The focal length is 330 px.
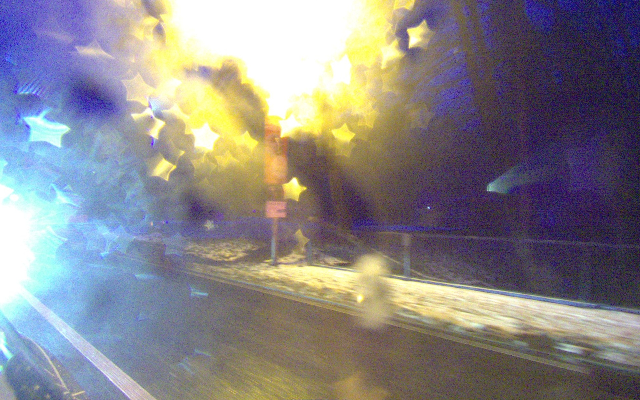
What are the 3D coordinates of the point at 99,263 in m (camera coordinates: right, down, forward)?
(-6.10, 1.78, 9.40)

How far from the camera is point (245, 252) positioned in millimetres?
11428

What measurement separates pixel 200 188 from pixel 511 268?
4203 centimetres

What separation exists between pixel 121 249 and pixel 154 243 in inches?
46.4

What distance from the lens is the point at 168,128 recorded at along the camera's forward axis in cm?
7196

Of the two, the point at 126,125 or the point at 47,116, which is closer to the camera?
the point at 47,116

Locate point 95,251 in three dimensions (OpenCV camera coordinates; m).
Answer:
(-8.28, 1.93, 12.54)

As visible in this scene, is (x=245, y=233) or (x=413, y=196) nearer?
(x=245, y=233)

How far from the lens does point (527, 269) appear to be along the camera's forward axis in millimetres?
12398

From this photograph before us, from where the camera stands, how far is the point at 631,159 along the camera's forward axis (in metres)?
18.7

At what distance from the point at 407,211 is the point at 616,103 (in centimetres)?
3873

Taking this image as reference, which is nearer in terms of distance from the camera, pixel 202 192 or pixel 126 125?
pixel 202 192

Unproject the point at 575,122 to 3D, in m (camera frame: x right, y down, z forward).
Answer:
(14.21, -4.05, 18.15)

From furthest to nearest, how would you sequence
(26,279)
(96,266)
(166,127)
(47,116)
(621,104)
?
(166,127) → (47,116) → (621,104) → (96,266) → (26,279)

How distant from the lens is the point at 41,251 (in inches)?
494

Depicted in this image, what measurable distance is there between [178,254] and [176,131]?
63189 mm

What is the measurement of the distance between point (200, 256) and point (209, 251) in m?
0.51

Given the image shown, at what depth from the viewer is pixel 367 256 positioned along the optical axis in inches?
433

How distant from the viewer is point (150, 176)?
6666 cm

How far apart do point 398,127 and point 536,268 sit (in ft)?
35.2

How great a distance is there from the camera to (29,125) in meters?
40.1

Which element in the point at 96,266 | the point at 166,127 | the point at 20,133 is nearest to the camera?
the point at 96,266

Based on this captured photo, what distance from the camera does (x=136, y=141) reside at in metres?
71.8
